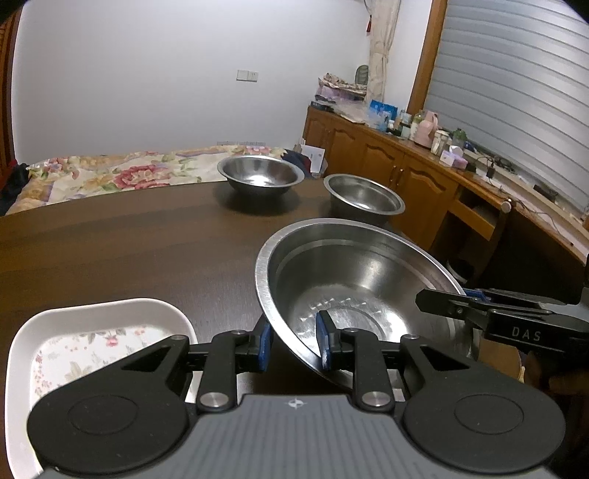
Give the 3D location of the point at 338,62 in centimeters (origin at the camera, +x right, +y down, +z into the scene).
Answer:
(35.6, -172.0, 196.9)

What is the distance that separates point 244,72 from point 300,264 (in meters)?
2.138

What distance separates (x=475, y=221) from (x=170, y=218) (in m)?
1.255

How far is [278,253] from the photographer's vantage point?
0.194 meters

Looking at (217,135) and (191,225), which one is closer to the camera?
(191,225)

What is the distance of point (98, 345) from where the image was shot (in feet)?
0.525

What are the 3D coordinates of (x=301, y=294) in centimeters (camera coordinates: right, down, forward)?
(0.2, 3.1, 21.9)

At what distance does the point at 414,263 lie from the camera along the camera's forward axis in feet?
0.770

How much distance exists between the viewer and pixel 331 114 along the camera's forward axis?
6.251 ft

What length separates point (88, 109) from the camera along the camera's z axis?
4.361 ft

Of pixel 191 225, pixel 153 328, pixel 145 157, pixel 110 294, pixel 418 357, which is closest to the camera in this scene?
pixel 418 357

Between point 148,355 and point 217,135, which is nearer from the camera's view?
point 148,355

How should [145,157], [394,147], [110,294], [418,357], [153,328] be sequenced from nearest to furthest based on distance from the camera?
[418,357] < [153,328] < [110,294] < [145,157] < [394,147]

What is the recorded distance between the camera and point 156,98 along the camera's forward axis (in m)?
1.574

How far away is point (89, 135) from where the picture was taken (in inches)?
57.07

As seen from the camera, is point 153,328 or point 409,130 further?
point 409,130

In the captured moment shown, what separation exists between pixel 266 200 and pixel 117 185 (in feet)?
2.822

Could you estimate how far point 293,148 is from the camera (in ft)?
7.737

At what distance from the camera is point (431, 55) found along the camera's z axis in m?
1.419

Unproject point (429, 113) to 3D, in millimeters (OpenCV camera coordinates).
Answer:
(825, -899, 1419)

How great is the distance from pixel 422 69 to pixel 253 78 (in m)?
1.298

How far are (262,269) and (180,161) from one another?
4.104 ft

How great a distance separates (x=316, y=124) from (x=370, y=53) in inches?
31.30
